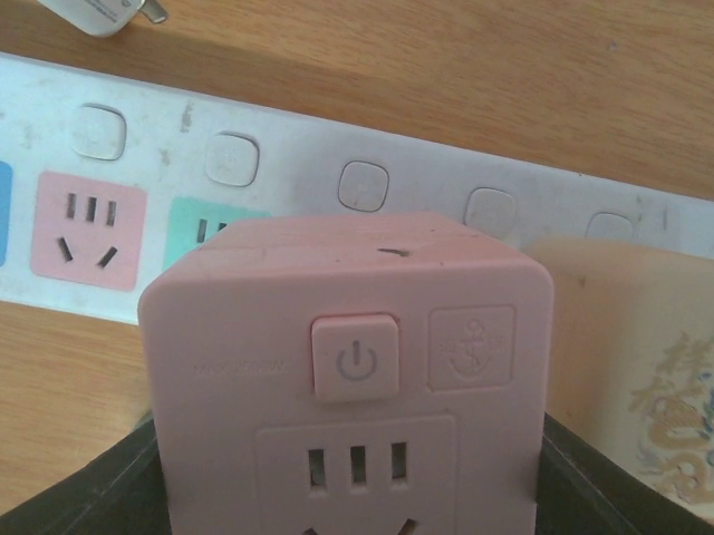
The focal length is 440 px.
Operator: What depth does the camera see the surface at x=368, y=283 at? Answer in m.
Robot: 0.061 m.
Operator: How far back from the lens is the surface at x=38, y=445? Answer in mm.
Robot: 180 mm.
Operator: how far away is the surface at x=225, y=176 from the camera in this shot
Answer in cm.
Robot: 13.8 cm.
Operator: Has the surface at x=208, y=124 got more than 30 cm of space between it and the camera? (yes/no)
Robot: No.
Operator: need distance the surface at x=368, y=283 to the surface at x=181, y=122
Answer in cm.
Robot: 10.4 cm.
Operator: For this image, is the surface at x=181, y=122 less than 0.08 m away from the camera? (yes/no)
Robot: No.
